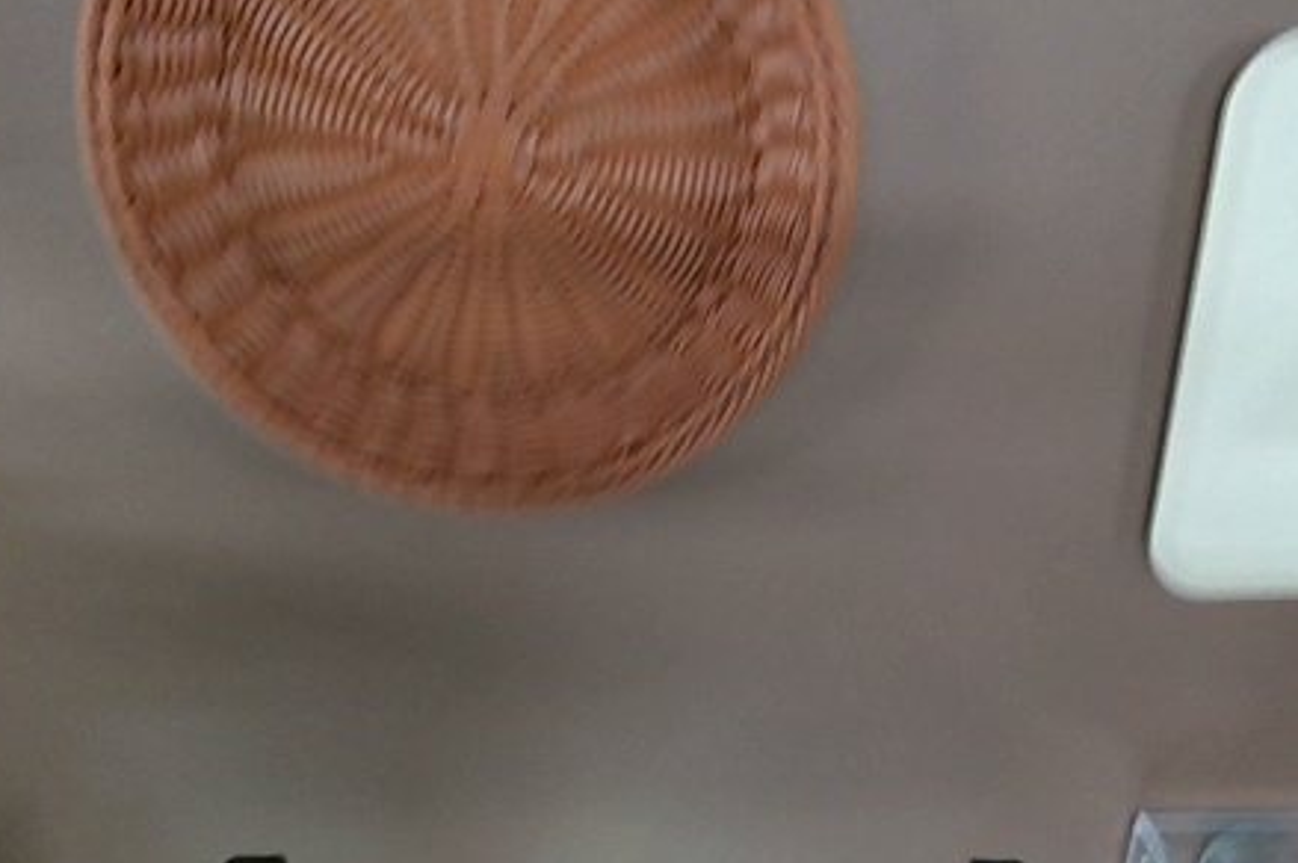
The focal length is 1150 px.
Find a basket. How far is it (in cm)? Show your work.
Location: (468, 101)
Opposite edges: (87, 146), (855, 146)
Size in the image = 855 - 87 = 768 px
True size ~ 28.7 cm
Depth = focal length * true size / size in the image = 1150 * 28.7 / 768 = 43.0 cm
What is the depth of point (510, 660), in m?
0.591
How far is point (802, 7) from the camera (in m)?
0.411
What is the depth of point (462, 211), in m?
0.482
